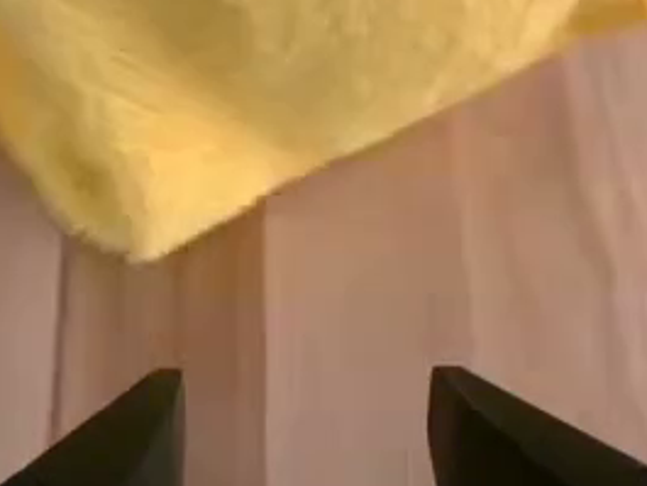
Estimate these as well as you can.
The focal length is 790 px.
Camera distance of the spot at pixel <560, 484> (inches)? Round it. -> 3 inches.
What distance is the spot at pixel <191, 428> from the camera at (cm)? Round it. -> 15 centimeters.
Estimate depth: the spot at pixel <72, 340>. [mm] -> 158 millimeters.
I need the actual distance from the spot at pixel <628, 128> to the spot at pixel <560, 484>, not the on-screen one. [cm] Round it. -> 14 centimeters.
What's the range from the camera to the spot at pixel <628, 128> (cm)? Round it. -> 19 centimeters.
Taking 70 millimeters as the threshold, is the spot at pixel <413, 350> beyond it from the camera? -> Yes.
